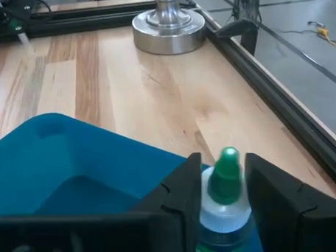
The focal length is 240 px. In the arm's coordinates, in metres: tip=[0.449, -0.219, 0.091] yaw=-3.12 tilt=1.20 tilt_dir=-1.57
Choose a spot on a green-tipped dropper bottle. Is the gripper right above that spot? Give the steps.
Green-tipped dropper bottle: at (222, 193)
Where the gripper would land: (205, 248)
Gap right in the picture ≈ -0.002 m
Gap up in the picture ≈ -0.020 m (as if seen from straight overhead; perspective puts the point's pixel above the landing spot)
Picture right, in the arm's axes = (cos(yaw), sin(yaw)) = (cos(-3.12), sin(-3.12)) = (-1.000, -0.022)
Picture up, in the arm's axes = (-sin(yaw), cos(yaw)) = (0.022, -1.000)
Move = gap right · picture right + gap up · picture up = -0.002 · (-1.000, -0.022) + (-0.020) · (0.022, -1.000) = (0.002, 0.020) m
New position = tip + move = (0.449, -0.219) + (0.002, 0.020) = (0.451, -0.199) m
Distance to move = √(0.002² + 0.020²) = 0.02010 m
Lined up (within 0.02 m)? 0.02010 ≥ 0.02, so no
